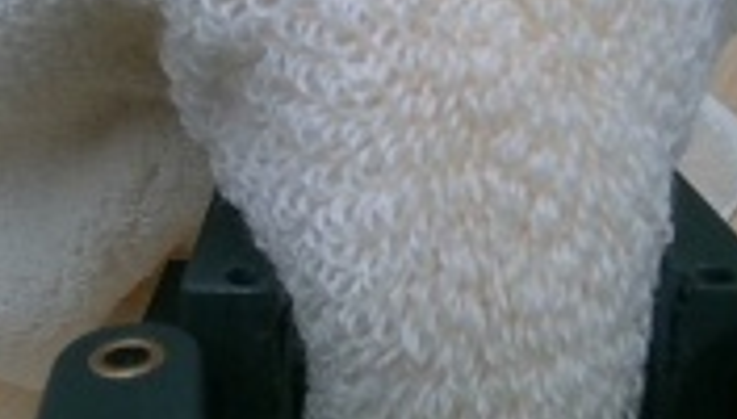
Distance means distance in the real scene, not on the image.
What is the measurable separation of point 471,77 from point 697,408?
34mm

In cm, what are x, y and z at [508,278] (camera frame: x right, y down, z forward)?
(1.1, 0.6, 7.5)

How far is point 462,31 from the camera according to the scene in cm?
7.6

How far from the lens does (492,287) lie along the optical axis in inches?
2.95

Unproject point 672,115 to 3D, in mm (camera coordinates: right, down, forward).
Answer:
(27, -9, 82)

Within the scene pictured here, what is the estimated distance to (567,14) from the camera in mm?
78

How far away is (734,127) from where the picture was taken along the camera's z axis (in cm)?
26.4

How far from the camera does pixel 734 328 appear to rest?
7.7 centimetres

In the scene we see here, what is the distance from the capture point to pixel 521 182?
7.6 centimetres

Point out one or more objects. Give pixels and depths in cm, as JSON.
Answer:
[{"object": "towel", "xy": [404, 77], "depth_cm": 7.6}]

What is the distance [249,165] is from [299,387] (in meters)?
0.020

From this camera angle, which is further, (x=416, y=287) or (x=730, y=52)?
(x=730, y=52)

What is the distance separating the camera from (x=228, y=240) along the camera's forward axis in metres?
0.083

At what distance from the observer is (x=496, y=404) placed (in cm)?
7.4

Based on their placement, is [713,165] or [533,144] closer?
[533,144]

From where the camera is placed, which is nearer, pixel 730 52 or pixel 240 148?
pixel 240 148

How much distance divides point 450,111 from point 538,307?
0.69 inches
